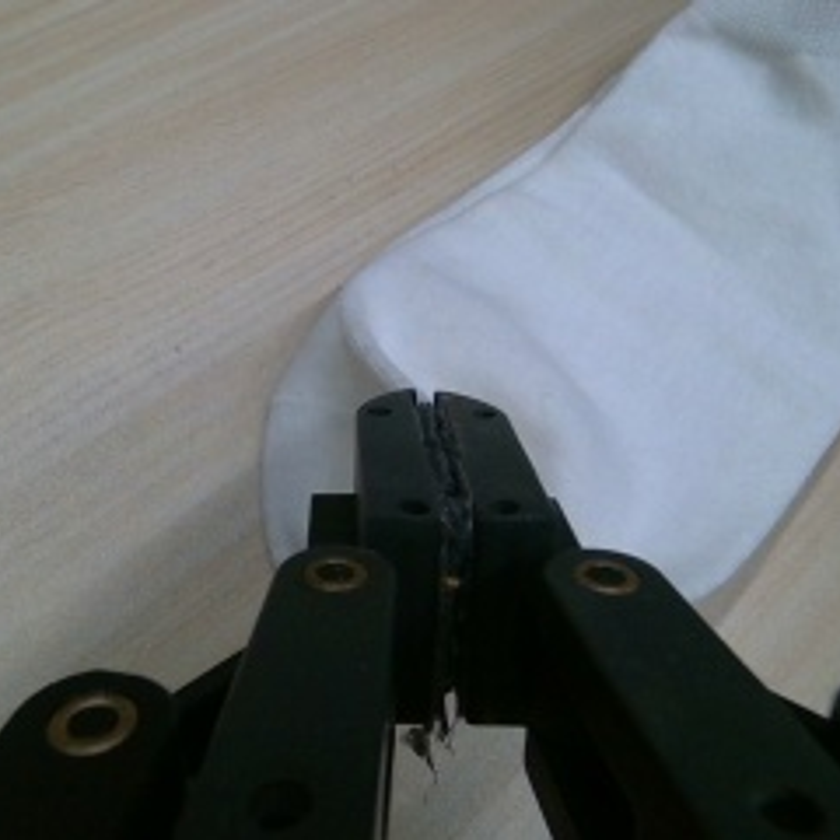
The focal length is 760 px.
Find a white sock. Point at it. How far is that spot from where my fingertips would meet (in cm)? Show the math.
Where the fingertips would meet: at (425, 470), depth: about 11.4 cm
White sock: at (663, 288), depth: about 15.2 cm
Ahead = object depth - fingertip depth = 15.2 - 11.4 = 3.8 cm
Right of the fingertips: about 5.1 cm
Down from the fingertips: about -3.4 cm
Distance = sqrt(ahead^2 + right^2 + down^2) = sqrt(3.8^2 + 5.1^2 + (-3.4)^2) = 7.2 cm
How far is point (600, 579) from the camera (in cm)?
7.0
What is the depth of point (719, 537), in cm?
13.0
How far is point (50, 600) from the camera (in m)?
0.12
